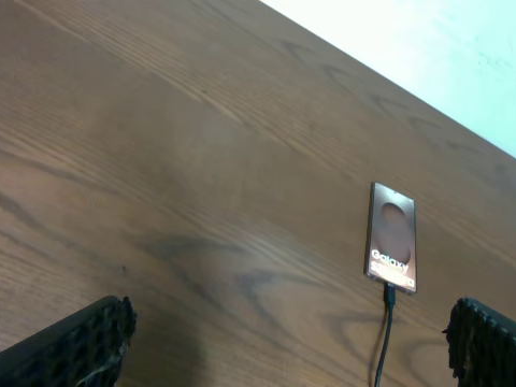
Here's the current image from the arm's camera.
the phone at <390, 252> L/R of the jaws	right
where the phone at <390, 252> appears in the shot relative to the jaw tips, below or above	above
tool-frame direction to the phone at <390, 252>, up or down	down
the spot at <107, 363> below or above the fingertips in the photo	below
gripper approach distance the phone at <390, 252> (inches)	12.7
